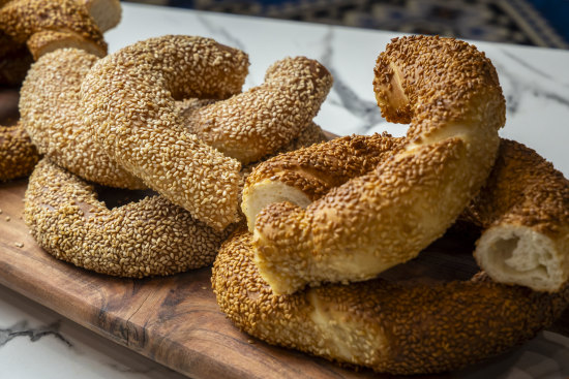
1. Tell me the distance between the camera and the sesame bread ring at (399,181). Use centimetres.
40.7 centimetres.
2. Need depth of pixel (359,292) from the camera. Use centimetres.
Depth: 42.5 centimetres.
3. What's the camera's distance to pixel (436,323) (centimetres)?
It's 41.7 centimetres away.
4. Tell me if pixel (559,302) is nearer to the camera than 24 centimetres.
no
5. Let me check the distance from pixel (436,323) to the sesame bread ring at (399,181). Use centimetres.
Best guess: 6.1 centimetres.
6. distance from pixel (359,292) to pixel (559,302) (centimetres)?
Around 8.4 centimetres, point to point.
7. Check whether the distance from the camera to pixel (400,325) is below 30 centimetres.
no
